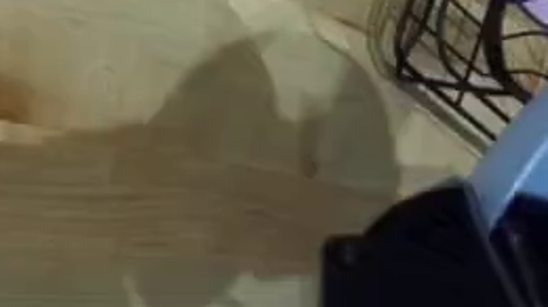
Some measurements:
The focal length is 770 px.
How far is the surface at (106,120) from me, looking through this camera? Approximately 346 millimetres
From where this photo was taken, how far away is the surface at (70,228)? Approximately 338 millimetres
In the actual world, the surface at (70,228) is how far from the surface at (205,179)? Approximately 72 millimetres
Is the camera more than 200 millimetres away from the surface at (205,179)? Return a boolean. True
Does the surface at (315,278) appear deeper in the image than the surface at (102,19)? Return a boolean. True
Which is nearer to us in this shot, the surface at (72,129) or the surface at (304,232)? The surface at (72,129)
